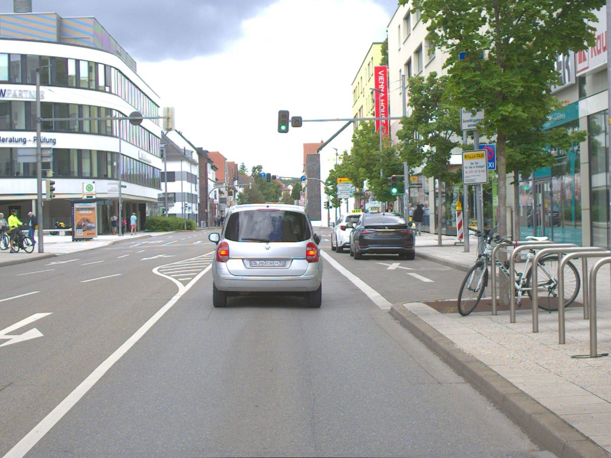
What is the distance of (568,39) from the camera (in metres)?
17.3

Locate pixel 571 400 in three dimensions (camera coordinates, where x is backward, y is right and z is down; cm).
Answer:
(-952, 193, 124)

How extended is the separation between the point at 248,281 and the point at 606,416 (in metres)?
10.4

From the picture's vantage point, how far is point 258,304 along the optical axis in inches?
788

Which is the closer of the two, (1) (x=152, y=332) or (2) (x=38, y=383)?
(2) (x=38, y=383)

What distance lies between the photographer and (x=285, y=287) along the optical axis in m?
18.8

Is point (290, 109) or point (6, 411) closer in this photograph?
point (6, 411)

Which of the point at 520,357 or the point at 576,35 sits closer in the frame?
the point at 520,357

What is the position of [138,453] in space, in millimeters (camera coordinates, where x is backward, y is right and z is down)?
(-8142, -1039, 1391)

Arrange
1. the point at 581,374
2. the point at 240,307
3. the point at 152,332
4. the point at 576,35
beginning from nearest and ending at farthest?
1. the point at 581,374
2. the point at 152,332
3. the point at 576,35
4. the point at 240,307

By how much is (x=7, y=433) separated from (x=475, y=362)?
483 centimetres

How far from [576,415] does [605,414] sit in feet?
0.63

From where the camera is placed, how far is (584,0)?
57.8 ft

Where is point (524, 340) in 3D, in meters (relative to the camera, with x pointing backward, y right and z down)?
(-13.67, 2.28, 1.15)

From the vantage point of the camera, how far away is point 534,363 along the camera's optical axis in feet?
38.5

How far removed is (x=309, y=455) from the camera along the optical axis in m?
8.11

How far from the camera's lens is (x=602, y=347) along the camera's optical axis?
41.9 ft

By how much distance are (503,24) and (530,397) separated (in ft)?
31.7

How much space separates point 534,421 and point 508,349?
4.08 metres

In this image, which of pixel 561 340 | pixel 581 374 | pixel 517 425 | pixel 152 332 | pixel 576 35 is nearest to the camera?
pixel 517 425

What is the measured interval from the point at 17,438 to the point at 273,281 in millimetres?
10382

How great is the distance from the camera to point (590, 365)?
1149 cm

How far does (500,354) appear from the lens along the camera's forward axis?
1253 centimetres
